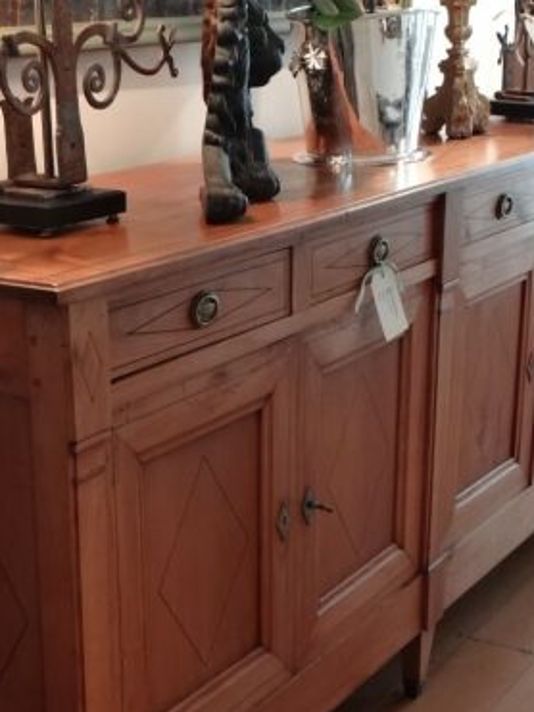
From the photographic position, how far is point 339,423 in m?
2.01

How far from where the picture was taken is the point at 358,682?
2.16 meters

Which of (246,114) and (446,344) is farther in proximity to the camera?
(446,344)

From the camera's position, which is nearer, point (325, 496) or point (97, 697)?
point (97, 697)

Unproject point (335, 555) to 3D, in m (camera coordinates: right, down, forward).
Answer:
(0.10, 0.30, 2.06)

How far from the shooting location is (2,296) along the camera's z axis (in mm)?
1436

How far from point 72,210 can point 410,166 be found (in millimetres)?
768

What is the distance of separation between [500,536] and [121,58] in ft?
4.16

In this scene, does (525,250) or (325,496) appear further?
(525,250)

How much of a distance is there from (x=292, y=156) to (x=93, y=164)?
0.37m

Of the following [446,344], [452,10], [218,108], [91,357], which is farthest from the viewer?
[452,10]

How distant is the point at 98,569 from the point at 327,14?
3.43 feet

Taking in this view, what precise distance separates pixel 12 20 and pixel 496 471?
1.21 meters

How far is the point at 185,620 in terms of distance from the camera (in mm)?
1724

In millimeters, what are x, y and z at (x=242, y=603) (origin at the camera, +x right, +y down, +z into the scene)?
(-32, 332, 1838)

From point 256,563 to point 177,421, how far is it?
1.05ft

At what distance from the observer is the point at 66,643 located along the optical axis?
1.53 meters

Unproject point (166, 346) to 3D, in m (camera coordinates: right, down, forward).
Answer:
(-0.12, -0.01, 1.59)

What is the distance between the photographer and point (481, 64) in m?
3.19

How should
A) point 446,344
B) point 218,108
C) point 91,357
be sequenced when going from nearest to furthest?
point 91,357 → point 218,108 → point 446,344

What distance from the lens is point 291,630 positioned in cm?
194

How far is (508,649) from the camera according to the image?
2545mm

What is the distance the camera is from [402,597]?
2.26 metres
